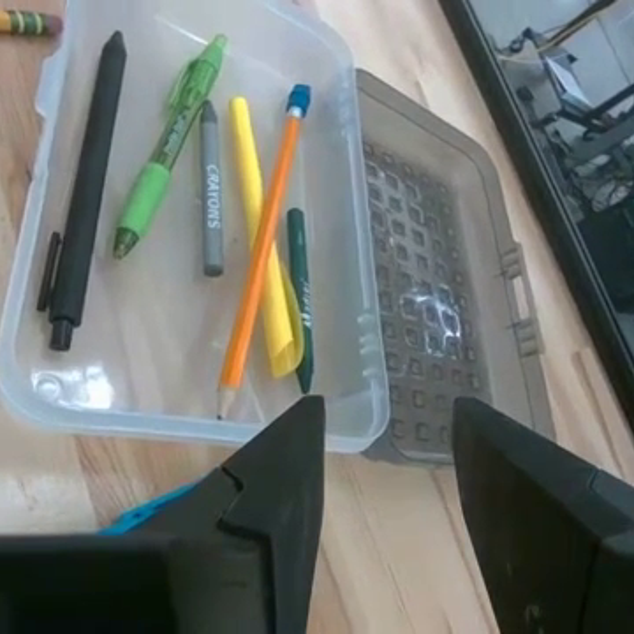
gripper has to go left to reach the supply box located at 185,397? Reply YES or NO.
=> YES
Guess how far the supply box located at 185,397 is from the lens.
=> 20.8 cm
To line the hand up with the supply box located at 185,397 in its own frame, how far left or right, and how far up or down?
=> left 6.5 cm and down 4.3 cm
